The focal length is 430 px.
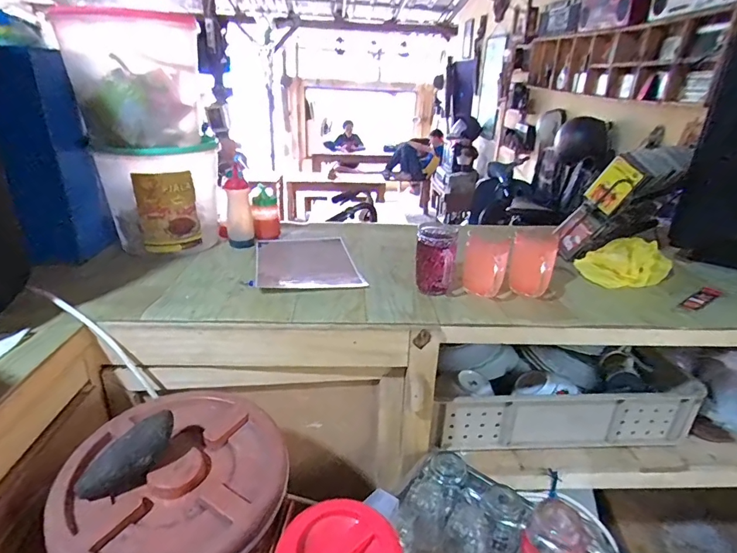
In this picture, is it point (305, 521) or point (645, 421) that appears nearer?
point (305, 521)

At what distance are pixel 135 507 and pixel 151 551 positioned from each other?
6.1cm

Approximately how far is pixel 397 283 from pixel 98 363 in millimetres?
535

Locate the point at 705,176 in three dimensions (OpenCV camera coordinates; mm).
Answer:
(683, -202, 870)

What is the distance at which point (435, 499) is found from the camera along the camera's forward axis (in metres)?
0.644

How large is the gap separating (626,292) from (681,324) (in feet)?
0.369

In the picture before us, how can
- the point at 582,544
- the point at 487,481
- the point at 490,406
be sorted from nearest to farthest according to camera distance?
1. the point at 582,544
2. the point at 487,481
3. the point at 490,406

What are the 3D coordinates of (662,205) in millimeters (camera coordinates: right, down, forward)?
(661, -159, 966)

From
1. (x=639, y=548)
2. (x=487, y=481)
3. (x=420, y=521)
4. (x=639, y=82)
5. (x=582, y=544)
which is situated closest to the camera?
(x=582, y=544)

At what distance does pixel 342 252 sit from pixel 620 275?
1.907 feet

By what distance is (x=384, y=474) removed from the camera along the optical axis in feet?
2.719

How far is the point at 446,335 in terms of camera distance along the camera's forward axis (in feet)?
2.353

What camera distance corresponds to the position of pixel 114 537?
0.471 m

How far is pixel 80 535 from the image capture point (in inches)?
18.28

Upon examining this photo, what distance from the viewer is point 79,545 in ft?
1.482

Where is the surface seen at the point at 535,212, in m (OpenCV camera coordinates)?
(1.041, -0.394, 2.668)

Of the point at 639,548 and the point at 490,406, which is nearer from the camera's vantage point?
the point at 490,406

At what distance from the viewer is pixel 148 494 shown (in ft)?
1.711

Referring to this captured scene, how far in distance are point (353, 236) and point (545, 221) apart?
75.96 inches

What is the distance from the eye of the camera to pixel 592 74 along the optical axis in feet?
7.330

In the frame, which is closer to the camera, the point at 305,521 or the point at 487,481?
the point at 305,521

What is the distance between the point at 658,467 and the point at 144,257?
1159mm

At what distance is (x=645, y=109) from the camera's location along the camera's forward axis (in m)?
1.853
